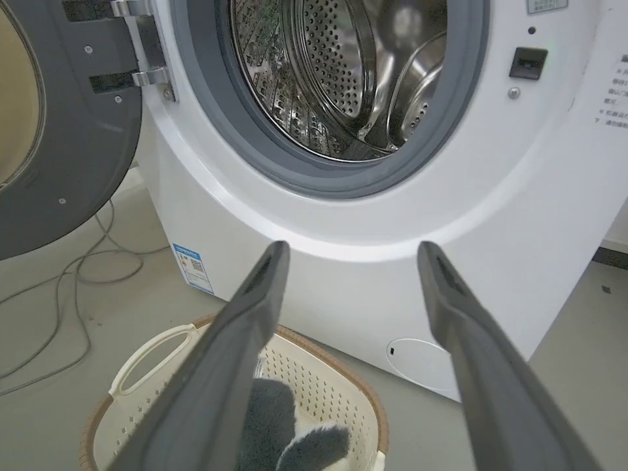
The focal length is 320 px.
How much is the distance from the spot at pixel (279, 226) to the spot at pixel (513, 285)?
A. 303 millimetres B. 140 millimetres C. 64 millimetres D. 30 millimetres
A

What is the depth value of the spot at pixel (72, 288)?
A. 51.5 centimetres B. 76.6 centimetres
B

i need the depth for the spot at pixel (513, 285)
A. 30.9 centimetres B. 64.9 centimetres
A

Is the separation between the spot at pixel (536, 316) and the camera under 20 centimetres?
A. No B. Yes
A

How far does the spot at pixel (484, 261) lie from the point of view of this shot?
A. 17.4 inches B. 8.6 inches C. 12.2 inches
C

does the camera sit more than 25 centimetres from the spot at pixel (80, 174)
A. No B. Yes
B

